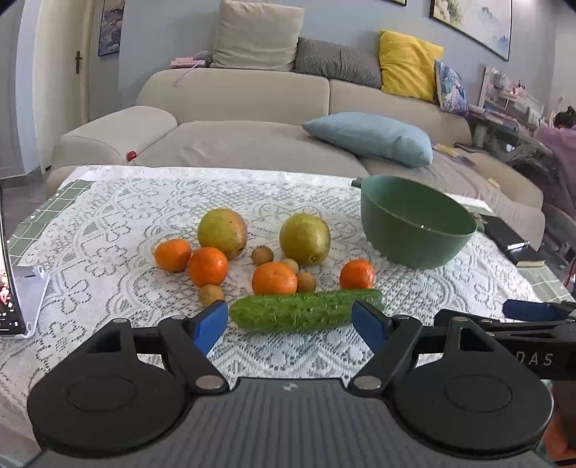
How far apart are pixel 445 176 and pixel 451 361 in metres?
0.957

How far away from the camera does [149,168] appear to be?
58.2 cm

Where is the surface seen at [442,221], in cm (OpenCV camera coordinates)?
(27.5, -3.4, 43.0)

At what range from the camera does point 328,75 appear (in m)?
1.209

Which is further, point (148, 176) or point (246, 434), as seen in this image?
point (148, 176)

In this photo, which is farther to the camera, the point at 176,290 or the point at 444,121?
the point at 444,121

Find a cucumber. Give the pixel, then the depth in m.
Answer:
(305, 311), 0.239 m

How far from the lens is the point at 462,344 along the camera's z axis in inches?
3.14

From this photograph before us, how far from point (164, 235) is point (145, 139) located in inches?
25.88

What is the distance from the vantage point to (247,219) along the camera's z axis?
16.95 inches

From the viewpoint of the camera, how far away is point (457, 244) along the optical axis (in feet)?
1.017

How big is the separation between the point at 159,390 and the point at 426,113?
5.478 ft

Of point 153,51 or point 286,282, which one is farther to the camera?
point 153,51

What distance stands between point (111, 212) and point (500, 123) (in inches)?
70.58

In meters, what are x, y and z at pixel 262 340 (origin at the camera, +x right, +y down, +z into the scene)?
(-0.026, 0.095, 0.247)

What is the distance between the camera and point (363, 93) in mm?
1229

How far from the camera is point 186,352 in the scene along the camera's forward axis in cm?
7.3

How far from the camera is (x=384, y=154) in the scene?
2.680 feet
